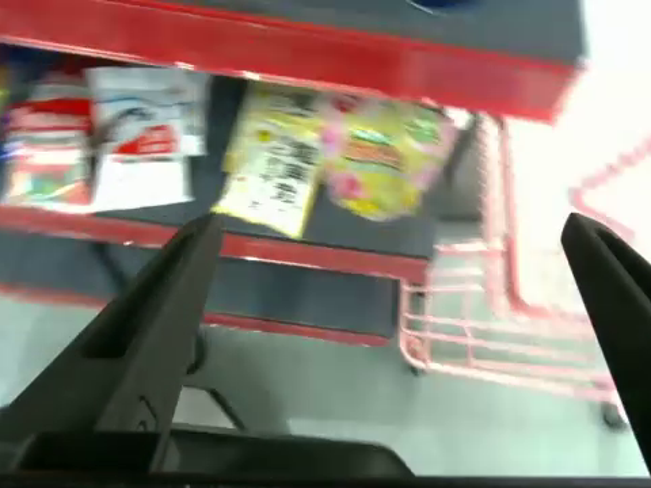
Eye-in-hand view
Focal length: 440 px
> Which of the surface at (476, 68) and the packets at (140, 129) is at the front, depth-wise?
The surface at (476, 68)
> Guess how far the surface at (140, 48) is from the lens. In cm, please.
Roughly 30.2 centimeters
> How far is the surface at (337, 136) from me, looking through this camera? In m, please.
Roughly 0.569 meters
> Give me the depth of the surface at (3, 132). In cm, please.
Roughly 70.2 centimeters
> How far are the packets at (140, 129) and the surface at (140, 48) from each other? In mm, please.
Roughly 403 millimeters
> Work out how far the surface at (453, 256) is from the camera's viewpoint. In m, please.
Roughly 1.163 meters
